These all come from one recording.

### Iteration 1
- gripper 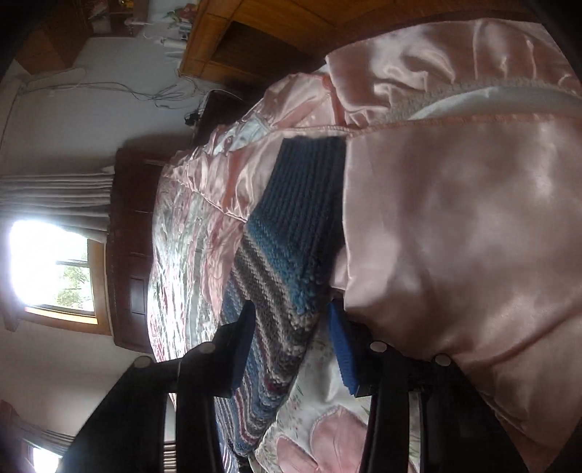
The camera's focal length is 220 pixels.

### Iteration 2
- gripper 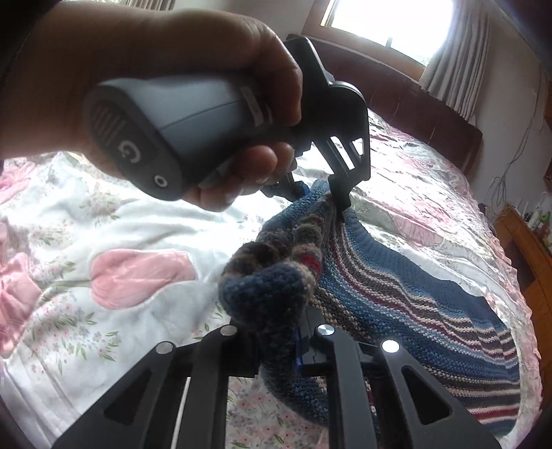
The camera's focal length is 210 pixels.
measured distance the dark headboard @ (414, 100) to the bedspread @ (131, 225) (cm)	180
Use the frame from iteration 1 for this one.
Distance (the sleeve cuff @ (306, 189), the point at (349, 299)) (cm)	7
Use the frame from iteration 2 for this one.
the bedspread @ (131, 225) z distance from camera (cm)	19
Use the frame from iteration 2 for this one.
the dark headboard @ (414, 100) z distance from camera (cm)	109
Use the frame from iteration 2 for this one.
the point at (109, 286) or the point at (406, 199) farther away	point at (406, 199)
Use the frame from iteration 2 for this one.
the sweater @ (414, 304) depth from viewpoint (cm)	20
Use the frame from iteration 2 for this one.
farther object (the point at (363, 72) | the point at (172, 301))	point at (363, 72)
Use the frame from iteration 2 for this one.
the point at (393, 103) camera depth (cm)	117
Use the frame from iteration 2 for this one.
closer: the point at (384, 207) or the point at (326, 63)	point at (384, 207)
